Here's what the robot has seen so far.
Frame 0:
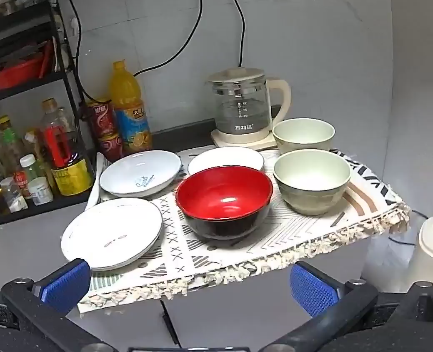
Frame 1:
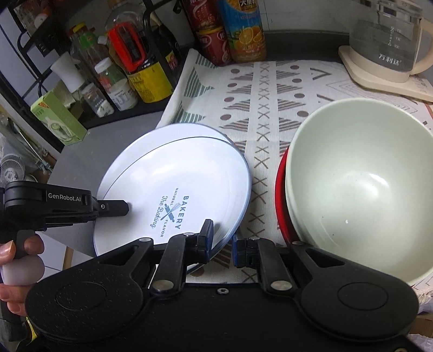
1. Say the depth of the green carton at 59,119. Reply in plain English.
Estimated at 35.2 cm.
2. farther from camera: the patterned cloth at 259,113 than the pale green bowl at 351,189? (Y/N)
Y.
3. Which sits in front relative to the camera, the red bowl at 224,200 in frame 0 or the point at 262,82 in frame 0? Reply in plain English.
The nearer one is the red bowl at 224,200 in frame 0.
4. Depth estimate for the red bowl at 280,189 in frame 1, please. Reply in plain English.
Its depth is about 14.4 cm.
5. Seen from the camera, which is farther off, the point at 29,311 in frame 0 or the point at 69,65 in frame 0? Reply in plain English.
It would be the point at 69,65 in frame 0.
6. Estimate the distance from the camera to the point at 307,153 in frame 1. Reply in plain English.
Around 15.1 cm.
